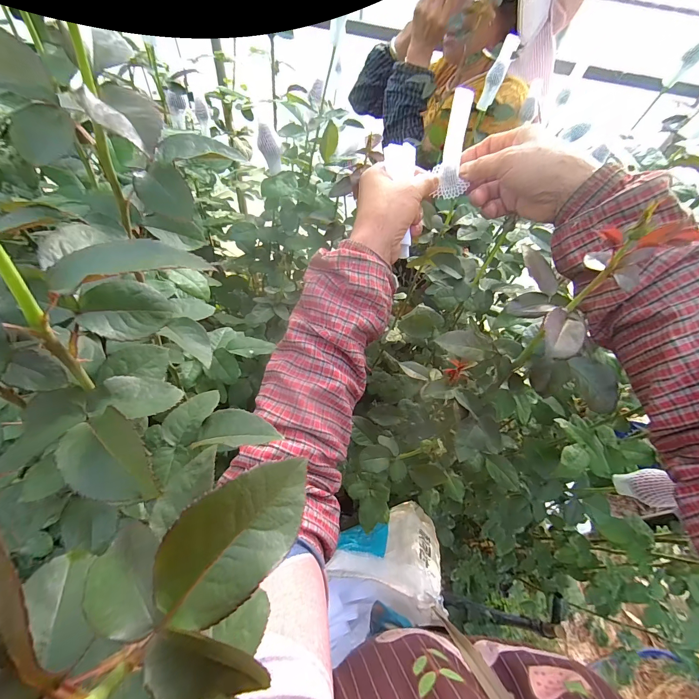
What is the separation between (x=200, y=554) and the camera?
9.9 cm

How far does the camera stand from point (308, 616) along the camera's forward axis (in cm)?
19.6

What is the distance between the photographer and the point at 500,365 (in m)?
0.289

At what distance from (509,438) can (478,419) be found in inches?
14.62

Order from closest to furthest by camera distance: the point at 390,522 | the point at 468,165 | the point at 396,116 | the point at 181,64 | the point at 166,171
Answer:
the point at 166,171 → the point at 468,165 → the point at 390,522 → the point at 396,116 → the point at 181,64

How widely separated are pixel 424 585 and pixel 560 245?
42.4 centimetres

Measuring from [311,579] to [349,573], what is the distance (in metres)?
0.270

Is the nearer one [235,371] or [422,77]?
[235,371]

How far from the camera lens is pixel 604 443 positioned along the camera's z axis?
49.4 centimetres

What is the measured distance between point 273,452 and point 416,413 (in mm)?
241

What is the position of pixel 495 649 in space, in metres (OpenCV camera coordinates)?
(0.125, 0.257, 0.280)

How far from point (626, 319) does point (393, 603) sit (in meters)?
0.474

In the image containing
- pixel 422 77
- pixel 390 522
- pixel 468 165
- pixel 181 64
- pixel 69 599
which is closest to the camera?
pixel 69 599

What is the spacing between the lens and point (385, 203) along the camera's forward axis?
1.022 ft

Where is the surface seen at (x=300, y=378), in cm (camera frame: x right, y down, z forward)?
(-4.3, 2.5, 28.4)

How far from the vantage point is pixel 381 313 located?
12.28 inches

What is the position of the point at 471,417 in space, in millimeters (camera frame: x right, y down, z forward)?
(123, 69, 329)

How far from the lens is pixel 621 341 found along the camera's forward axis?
0.288m

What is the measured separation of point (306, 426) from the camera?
271 millimetres

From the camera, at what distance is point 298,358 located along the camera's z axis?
0.963 feet

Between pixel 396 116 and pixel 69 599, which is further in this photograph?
pixel 396 116

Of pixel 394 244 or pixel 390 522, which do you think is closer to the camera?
pixel 394 244

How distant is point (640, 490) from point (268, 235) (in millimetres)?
646
